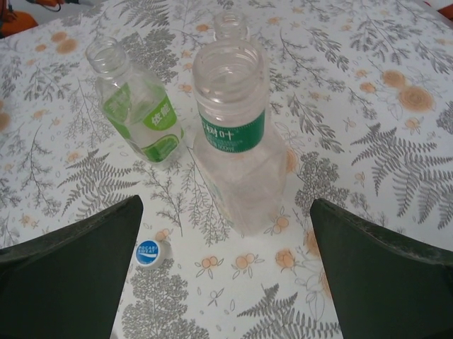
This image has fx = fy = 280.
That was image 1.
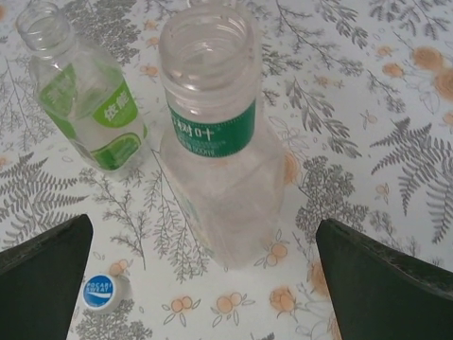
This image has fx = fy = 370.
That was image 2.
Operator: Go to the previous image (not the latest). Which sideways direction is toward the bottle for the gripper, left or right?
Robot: left
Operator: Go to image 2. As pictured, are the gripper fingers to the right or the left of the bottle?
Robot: right
